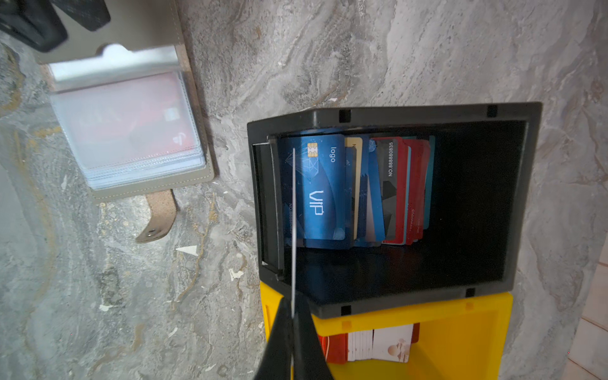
farther item, the spot at x=303, y=222 vs the spot at x=161, y=231: spot at x=303, y=222
the red card near x=131, y=125 depth from viewpoint (cm): 16.2
distance the spot at x=513, y=85 to the red card near x=131, y=125 (cm): 34.6
estimated depth of the spot at x=316, y=55 (cm): 18.1
the spot at x=161, y=231 / the spot at x=390, y=62 distance (cm): 23.4
real distance the spot at x=55, y=350 to the spot at x=316, y=55 (cm): 35.2
range to the spot at x=513, y=85 (cm): 20.7
depth to the spot at x=55, y=350 (cm): 20.0
